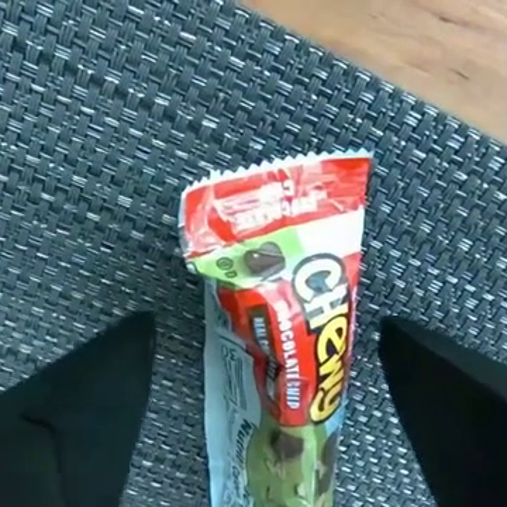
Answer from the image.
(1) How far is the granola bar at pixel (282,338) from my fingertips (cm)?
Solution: 3.1
